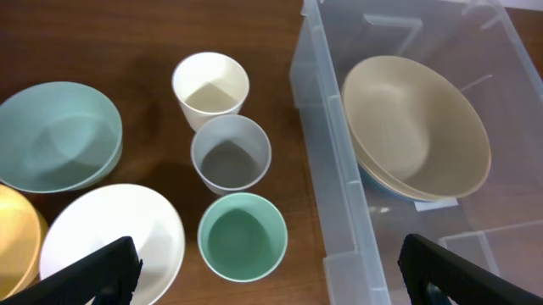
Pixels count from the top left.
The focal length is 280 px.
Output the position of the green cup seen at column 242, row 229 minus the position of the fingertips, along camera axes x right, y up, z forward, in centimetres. -3.5, -5.4, 22.2
